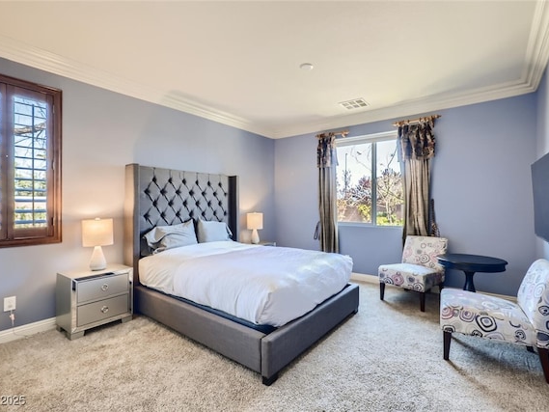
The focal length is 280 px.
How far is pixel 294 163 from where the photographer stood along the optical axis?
5.41 metres

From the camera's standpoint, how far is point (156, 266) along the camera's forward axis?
3048mm

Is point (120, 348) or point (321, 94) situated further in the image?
point (321, 94)

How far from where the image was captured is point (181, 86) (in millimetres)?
3549

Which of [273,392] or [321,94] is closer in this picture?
[273,392]

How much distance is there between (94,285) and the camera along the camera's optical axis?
2.79m

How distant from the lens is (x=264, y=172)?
5.52m

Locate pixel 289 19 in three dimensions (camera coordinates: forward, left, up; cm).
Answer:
(225, -13, 152)

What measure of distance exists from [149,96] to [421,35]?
319cm

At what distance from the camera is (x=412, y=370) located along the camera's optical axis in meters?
2.13

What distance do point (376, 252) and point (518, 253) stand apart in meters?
1.77

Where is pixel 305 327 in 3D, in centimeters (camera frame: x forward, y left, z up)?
(231, -26, -102)

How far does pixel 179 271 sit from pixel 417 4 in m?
3.05

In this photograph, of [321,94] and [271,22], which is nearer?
[271,22]

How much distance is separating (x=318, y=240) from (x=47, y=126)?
13.5 ft

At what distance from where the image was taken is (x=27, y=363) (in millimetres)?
2270

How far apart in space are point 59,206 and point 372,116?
4.38m

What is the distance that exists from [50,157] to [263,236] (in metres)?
3.53

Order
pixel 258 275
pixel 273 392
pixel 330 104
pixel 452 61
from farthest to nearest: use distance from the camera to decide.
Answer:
pixel 330 104, pixel 452 61, pixel 258 275, pixel 273 392

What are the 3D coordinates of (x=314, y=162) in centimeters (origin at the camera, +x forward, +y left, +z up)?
(515, -75, 81)

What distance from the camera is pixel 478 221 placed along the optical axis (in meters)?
3.64

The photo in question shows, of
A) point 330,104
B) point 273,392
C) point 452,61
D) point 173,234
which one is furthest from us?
point 330,104

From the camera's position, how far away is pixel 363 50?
2.68 meters
